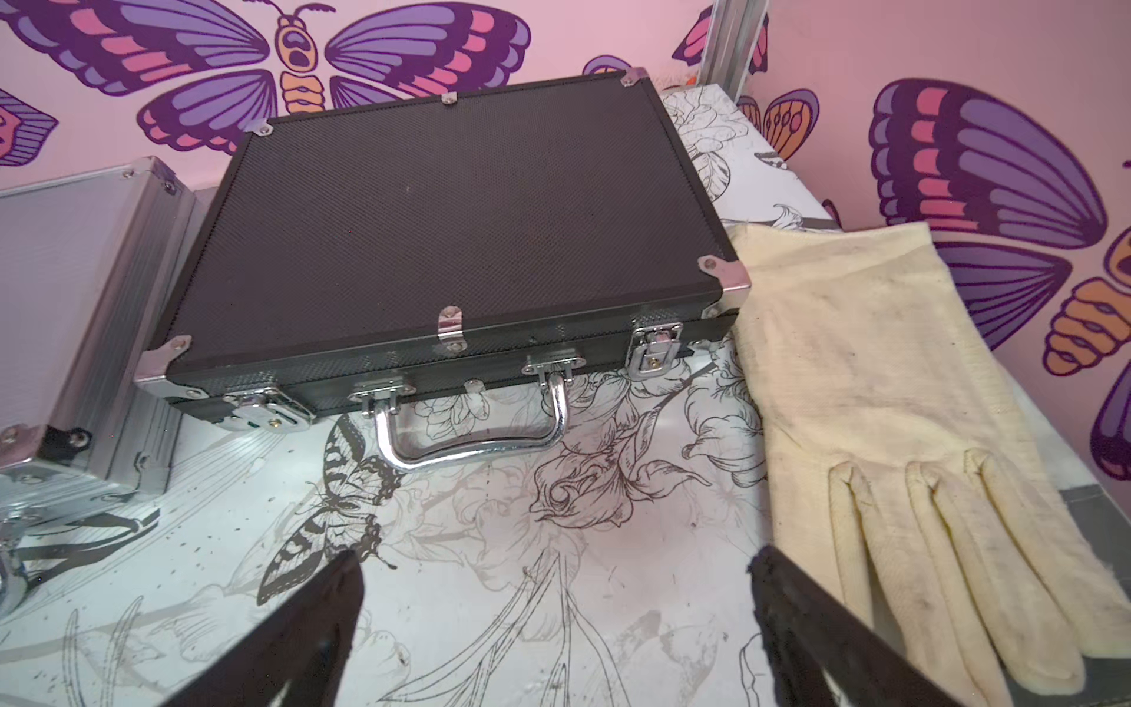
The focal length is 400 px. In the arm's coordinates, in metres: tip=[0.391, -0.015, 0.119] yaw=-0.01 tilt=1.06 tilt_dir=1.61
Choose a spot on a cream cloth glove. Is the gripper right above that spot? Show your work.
Cream cloth glove: at (857, 398)
Spot straight below the gripper: (573, 603)
Gap right in the picture ≈ 0.148 m
Gap up in the picture ≈ 0.084 m
Picture right, in the arm's axes = (cos(yaw), sin(yaw)) = (cos(-0.01), sin(-0.01)) = (1.000, -0.010)
Picture up, in the arm's axes = (-sin(yaw), cos(yaw)) = (0.010, 1.000)
Move = gap right * picture right + gap up * picture up = 0.148 * (1.000, -0.010) + 0.084 * (0.010, 1.000) = (0.149, 0.083) m
Target = tip + move = (0.391, -0.015) + (0.149, 0.083) = (0.540, 0.068) m
Distance to move = sqrt(0.149^2 + 0.083^2) = 0.171 m
Lined up (within 0.02 m)? 0.171 >= 0.02, so no
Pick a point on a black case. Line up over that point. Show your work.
Black case: at (440, 233)
Spot straight below the gripper: (573, 603)
Gap right in the picture ≈ -0.070 m
Gap up in the picture ≈ 0.160 m
Picture right, in the arm's axes = (cos(yaw), sin(yaw)) = (cos(-0.01), sin(-0.01)) = (1.000, -0.010)
Picture up, in the arm's axes = (-sin(yaw), cos(yaw)) = (0.010, 1.000)
Move = gap right * picture right + gap up * picture up = -0.070 * (1.000, -0.010) + 0.160 * (0.010, 1.000) = (-0.068, 0.161) m
Target = tip + move = (0.391, -0.015) + (-0.068, 0.161) = (0.323, 0.146) m
Distance to move = sqrt((-0.068)^2 + 0.161^2) = 0.175 m
Lined up before moving (within 0.02 m)? 0.175 >= 0.02, so no
